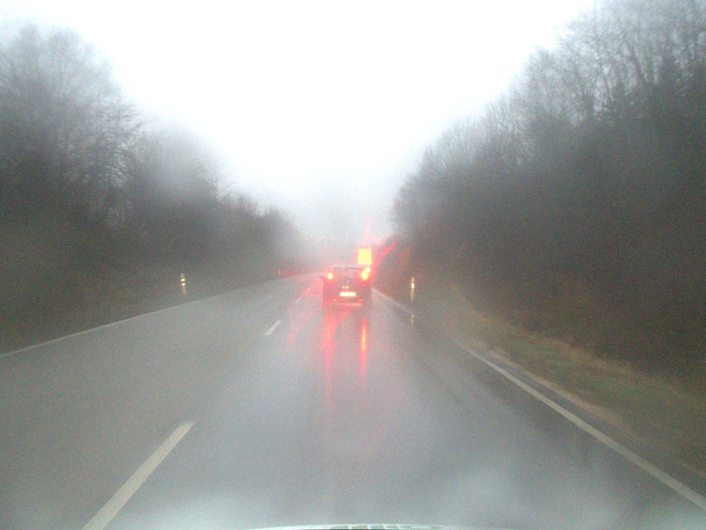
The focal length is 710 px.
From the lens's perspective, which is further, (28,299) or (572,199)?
(572,199)

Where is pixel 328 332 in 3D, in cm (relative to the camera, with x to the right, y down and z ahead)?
(-78, 205, 2279)

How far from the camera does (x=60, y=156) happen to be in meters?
26.0

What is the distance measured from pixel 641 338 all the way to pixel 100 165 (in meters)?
22.6

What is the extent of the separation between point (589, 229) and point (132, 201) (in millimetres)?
25851

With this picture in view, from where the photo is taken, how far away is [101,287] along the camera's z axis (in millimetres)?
26694

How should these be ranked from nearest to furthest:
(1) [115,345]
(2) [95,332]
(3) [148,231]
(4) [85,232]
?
(1) [115,345] < (2) [95,332] < (4) [85,232] < (3) [148,231]

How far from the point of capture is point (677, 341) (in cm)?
1575

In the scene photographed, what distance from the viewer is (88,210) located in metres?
30.1

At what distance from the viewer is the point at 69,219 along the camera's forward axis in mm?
30346

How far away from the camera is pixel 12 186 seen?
2304cm

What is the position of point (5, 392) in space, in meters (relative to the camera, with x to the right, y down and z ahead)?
(-4.10, 1.43, 8.39)

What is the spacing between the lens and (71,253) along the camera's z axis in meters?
28.5

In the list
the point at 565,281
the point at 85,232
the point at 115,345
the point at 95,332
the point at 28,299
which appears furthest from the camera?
the point at 85,232

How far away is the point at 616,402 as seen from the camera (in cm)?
825

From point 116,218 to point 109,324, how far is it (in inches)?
823

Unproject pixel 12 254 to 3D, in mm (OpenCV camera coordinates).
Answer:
(-11054, -340, 23086)

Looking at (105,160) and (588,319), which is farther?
(105,160)

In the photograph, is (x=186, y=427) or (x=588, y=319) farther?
(x=588, y=319)

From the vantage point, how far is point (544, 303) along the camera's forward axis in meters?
25.1

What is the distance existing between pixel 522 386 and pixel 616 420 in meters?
2.09

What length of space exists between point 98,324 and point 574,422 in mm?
12295

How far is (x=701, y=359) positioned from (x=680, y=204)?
4.47 metres
